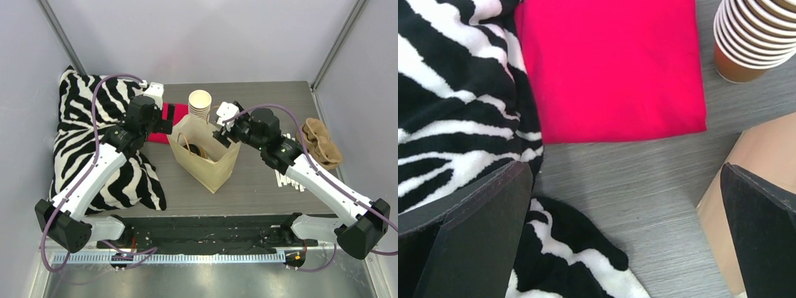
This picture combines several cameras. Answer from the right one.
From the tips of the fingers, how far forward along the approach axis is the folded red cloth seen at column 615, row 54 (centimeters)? Around 25.5 centimeters forward.
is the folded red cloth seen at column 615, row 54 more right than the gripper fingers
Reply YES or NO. NO
